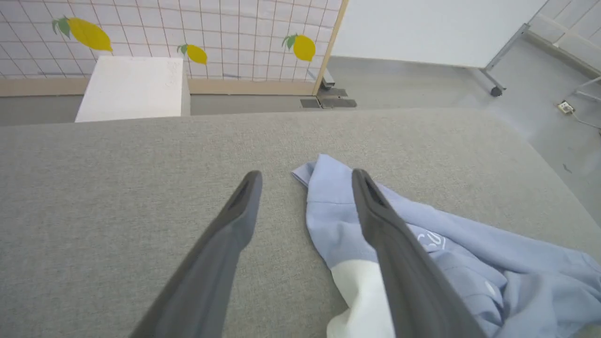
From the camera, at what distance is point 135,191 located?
0.21 meters

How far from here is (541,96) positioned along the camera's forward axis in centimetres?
149.3

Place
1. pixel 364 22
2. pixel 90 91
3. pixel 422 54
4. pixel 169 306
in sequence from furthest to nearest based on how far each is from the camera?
pixel 422 54, pixel 364 22, pixel 90 91, pixel 169 306

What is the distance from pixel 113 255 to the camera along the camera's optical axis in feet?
0.58

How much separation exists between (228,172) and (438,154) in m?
0.31

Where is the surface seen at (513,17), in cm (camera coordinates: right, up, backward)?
(110.6, 73.4, -112.0)

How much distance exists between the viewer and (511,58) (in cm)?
177.2

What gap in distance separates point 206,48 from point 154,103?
0.24 metres

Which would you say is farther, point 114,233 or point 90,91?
point 90,91

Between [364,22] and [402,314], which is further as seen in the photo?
[364,22]

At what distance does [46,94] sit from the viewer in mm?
655

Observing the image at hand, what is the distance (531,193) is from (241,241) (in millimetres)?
497

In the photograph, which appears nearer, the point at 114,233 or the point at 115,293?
the point at 115,293

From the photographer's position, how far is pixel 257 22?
661 millimetres

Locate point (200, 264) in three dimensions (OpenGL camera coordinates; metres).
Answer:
(-0.027, -0.029, -0.062)

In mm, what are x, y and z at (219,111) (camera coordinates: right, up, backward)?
(-279, 171, -800)

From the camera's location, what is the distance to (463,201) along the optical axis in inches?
12.03

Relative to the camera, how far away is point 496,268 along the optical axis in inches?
8.99

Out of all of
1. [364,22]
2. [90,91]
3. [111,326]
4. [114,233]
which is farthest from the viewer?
[364,22]

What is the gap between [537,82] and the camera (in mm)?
1620

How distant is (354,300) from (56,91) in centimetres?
97.2

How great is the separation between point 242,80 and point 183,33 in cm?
22.8

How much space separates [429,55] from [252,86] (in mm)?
970
